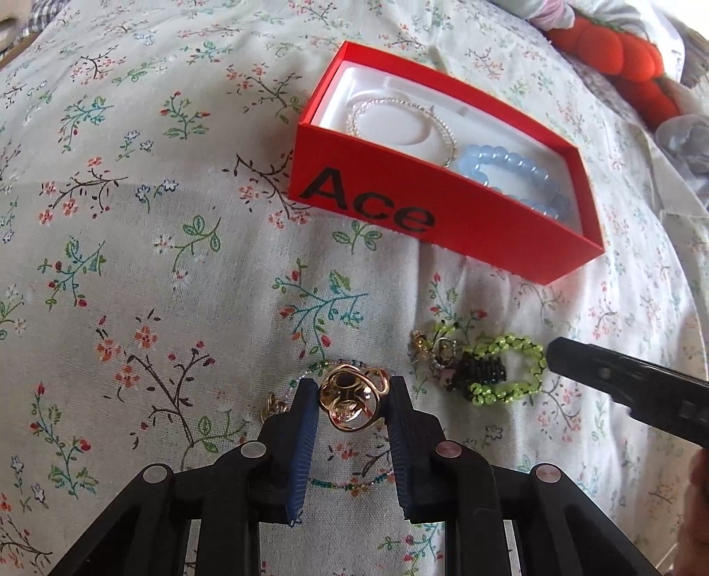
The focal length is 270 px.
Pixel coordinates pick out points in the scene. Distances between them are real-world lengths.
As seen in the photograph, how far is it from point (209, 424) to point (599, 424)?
0.246m

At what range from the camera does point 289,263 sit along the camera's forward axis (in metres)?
0.160

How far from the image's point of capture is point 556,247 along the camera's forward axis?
0.158m

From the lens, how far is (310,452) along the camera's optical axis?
0.090 metres

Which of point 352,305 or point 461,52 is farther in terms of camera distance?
point 461,52

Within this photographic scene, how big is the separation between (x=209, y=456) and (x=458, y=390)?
4.94 inches

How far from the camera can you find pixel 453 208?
0.154 metres

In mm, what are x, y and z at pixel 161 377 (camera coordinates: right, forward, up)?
(-85, 122, -35)

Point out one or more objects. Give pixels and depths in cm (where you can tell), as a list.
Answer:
- gold ring [352, 398]
- blue bead bracelet [514, 173]
- flowered bedsheet [133, 248]: 13.2 cm
- thin pearly bracelet [399, 120]

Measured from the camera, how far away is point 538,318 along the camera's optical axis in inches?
7.27

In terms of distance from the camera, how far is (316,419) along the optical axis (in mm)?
105

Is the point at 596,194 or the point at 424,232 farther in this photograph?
the point at 596,194

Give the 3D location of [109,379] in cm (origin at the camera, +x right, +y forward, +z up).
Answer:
(-10.9, 11.2, -3.6)

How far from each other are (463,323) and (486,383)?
3.9cm

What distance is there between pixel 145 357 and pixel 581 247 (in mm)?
229

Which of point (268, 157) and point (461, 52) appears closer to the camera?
point (268, 157)

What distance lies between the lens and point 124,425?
0.353 ft

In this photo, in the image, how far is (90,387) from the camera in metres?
0.106
